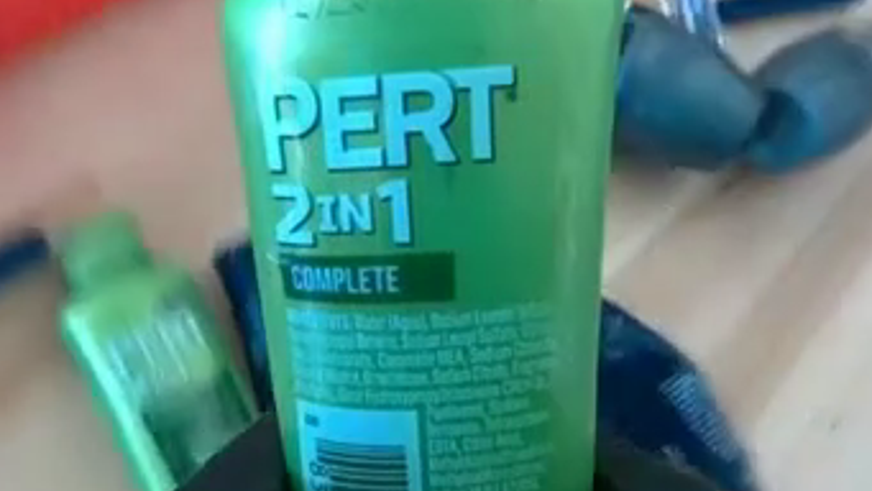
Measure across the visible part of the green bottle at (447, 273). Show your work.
Physical size ≈ 3.2 cm
Endpoints: (259, 273), (599, 273)
Size in pixels = 599 − 259 = 340 px
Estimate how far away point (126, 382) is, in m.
0.206
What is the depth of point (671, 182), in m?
0.309
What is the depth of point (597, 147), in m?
0.076
